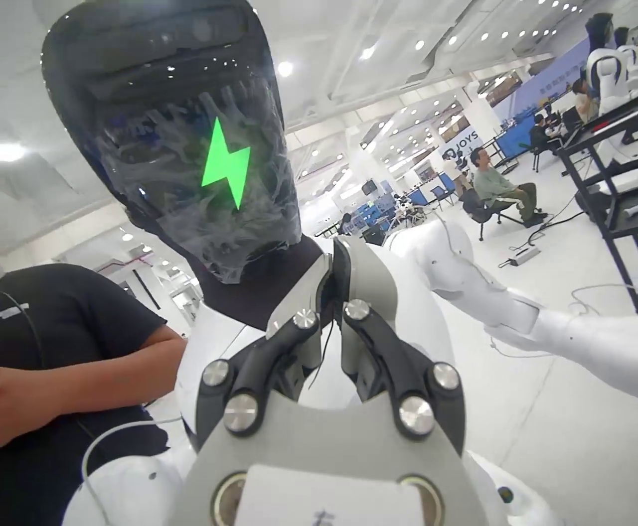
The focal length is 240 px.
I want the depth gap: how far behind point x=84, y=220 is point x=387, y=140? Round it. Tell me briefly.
The extra depth of point x=387, y=140 over point x=84, y=220 is 3.0 m.
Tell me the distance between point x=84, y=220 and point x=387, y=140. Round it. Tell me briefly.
As the crow flies, point x=84, y=220 to point x=387, y=140 is 7.6 m.
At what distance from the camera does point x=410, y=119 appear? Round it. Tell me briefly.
Point x=410, y=119 is at a depth of 6.9 m.
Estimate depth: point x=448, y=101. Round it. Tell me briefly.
The image puts point x=448, y=101 at a depth of 6.9 m.
